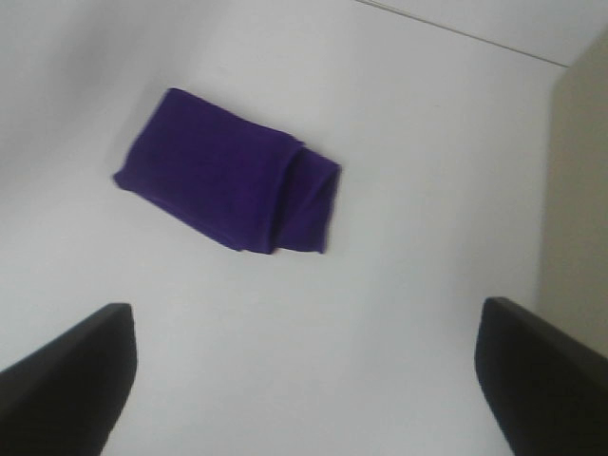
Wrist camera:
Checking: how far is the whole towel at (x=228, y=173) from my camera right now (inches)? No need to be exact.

18

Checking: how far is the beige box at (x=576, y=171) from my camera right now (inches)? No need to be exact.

16

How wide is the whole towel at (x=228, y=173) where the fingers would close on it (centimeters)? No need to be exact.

12

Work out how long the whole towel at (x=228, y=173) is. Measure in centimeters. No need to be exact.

20

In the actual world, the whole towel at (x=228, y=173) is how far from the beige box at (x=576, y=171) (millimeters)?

307

